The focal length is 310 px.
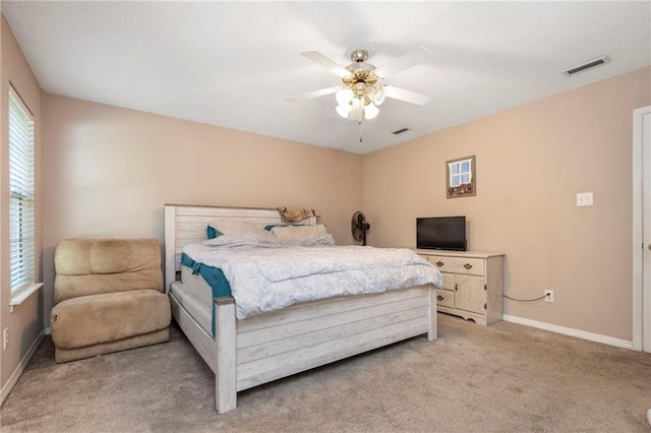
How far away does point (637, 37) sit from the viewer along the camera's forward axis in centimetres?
218

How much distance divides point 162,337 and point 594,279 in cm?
391

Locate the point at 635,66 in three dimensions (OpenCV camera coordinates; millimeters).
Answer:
(2556, -1238, 2578)

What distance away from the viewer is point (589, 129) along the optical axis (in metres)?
2.90

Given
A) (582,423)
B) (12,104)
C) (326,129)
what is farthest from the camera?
(326,129)

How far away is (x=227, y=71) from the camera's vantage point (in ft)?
8.69

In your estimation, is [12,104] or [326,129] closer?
[12,104]

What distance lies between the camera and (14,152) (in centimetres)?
229

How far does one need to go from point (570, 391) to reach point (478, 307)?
4.48ft

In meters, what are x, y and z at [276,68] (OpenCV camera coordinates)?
(-0.41, -1.22, 2.58)

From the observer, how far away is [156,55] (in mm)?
2385

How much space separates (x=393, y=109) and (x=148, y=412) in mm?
3362

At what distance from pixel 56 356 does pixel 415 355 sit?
2734mm

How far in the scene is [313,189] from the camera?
4.93m

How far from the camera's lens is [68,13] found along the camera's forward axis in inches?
76.2

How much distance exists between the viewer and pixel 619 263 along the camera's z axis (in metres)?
2.70

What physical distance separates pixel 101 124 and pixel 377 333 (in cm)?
350

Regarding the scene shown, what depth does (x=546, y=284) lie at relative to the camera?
316 cm

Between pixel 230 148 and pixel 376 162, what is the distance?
2.38m

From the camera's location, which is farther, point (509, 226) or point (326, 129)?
point (326, 129)

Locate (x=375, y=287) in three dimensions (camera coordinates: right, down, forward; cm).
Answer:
(38, 54, 239)

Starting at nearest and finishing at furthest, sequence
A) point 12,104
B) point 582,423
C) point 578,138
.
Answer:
1. point 582,423
2. point 12,104
3. point 578,138

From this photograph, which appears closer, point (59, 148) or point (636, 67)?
point (636, 67)
